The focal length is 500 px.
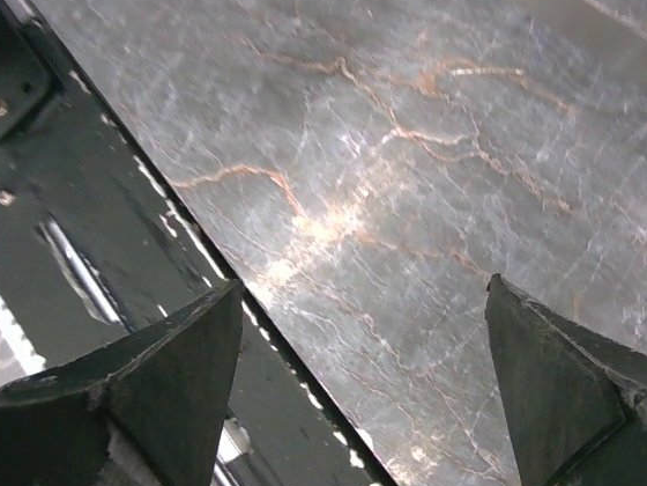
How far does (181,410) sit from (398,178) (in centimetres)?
16.4

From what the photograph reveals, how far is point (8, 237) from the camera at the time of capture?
11.91 inches

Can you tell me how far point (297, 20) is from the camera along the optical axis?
262 millimetres

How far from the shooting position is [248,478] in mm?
252

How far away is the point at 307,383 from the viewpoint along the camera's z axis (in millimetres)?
248

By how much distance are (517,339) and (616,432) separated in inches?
1.85

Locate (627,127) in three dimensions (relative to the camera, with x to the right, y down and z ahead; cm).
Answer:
(13.6, -5.1, 20.9)

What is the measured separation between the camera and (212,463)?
0.12 metres

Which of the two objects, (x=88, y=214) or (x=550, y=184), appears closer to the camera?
(x=550, y=184)

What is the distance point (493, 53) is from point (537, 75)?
0.02 metres

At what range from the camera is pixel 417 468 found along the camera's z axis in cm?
22.8

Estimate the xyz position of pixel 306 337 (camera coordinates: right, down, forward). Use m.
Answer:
(-0.007, 0.046, 0.249)

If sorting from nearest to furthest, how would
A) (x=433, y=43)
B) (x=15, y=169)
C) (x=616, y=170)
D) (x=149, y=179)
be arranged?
(x=616, y=170) < (x=433, y=43) < (x=149, y=179) < (x=15, y=169)

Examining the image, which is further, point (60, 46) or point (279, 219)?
point (60, 46)

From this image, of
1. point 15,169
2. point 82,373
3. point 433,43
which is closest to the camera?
point 82,373

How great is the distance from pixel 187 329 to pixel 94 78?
24.6cm

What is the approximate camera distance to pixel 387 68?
245 millimetres

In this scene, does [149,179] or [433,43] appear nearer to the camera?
[433,43]

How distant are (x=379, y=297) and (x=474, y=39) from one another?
0.434ft

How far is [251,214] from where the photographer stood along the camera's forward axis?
26.2 cm

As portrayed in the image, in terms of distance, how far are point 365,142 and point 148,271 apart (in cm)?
13.5

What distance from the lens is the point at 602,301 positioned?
20.8 cm

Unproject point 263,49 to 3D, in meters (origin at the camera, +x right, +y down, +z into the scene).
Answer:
(-0.031, -0.103, 0.267)
